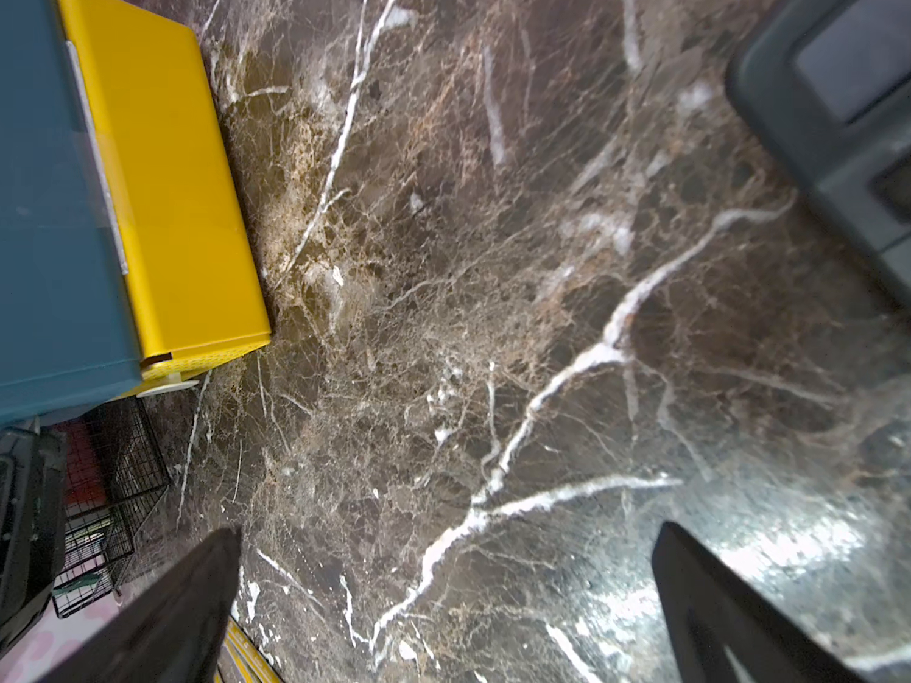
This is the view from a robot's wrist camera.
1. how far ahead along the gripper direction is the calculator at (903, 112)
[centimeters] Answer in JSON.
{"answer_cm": 2.8}
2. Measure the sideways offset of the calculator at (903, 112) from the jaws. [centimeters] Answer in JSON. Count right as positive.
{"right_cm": 9.2}
